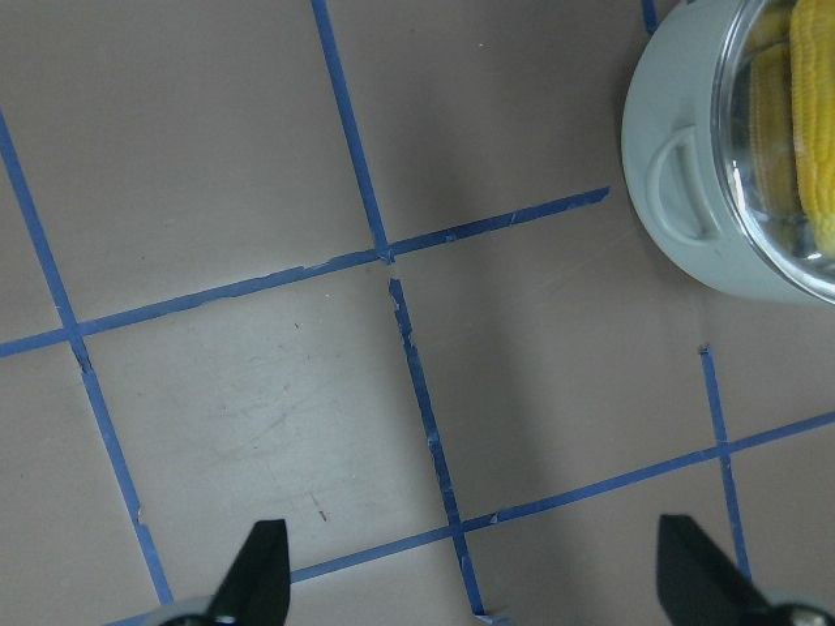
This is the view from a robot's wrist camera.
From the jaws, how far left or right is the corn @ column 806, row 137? Right: 25.0 cm
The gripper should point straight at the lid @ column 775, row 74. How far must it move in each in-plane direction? Right: 24.2 cm, up: 19.9 cm
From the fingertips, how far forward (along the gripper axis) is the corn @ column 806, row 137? 27.4 cm
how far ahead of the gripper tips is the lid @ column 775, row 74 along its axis 30.3 cm
